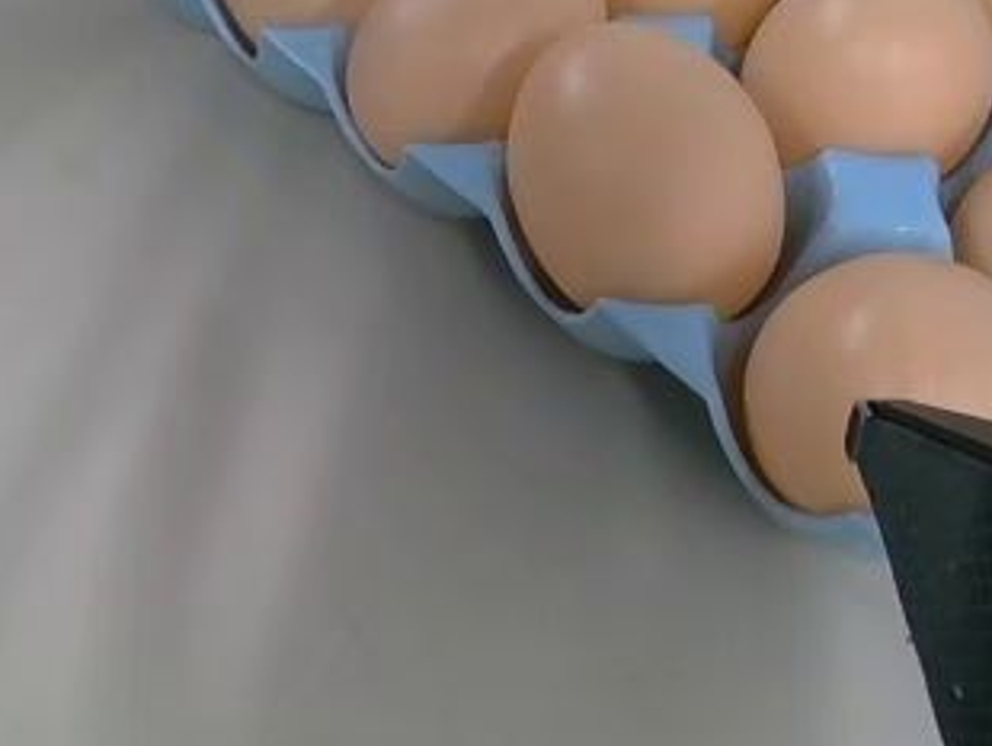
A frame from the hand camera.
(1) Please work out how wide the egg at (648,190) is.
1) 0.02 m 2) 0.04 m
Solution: 2
